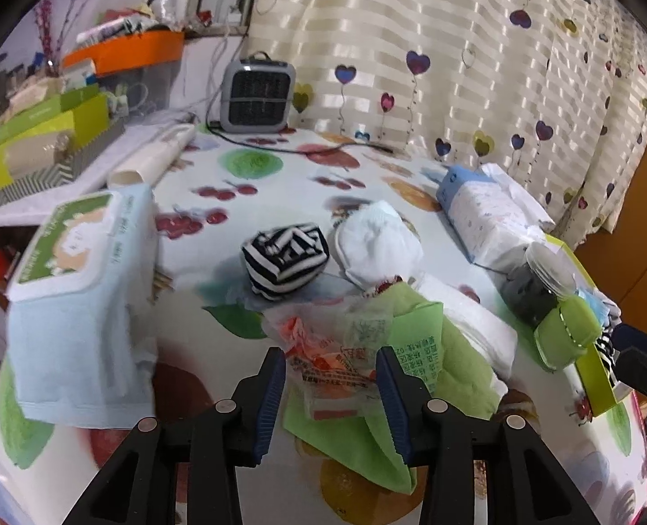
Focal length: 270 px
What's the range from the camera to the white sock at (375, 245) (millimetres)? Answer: I'd estimate 192 millimetres.
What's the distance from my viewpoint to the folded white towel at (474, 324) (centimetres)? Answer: Maybe 17 centimetres.
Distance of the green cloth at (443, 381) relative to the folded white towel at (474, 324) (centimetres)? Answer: The distance is about 6 centimetres.
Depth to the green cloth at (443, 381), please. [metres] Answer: The green cloth at (443, 381) sits about 0.13 metres away.
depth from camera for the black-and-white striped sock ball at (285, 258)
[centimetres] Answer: Maybe 17 centimetres.
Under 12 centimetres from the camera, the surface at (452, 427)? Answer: yep
